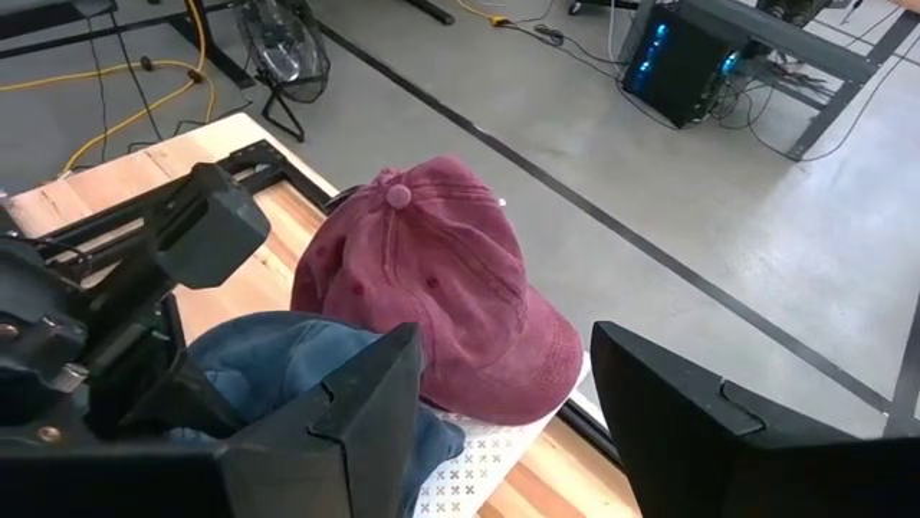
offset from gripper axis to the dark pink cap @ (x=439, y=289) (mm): left: 33 / down: 88
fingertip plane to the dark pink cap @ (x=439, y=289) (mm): 223
